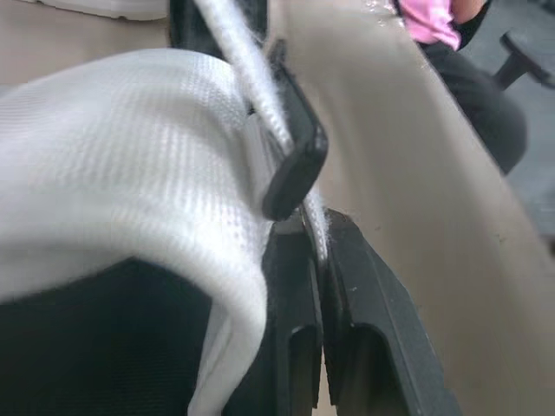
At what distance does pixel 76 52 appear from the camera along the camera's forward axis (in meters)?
0.195

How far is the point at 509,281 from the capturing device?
154 mm

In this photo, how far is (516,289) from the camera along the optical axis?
0.152m

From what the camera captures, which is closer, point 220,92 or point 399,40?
point 220,92

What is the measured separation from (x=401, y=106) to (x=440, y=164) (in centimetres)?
5.4

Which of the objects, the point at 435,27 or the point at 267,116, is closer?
the point at 267,116

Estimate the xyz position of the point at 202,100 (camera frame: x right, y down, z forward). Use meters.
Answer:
(-0.016, -0.022, 0.073)

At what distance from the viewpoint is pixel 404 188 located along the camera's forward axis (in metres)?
0.178

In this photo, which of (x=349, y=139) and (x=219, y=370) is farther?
(x=349, y=139)

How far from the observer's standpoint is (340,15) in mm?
305

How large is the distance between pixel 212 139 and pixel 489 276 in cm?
14.5

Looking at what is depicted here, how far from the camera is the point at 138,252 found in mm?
54

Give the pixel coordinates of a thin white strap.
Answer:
(260, 78)

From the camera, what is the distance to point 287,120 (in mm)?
61

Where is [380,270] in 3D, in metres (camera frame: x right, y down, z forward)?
(0.019, 0.013, 0.066)

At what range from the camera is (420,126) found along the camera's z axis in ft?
0.724

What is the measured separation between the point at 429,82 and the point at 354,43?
0.067 m

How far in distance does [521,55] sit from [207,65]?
101.2 centimetres
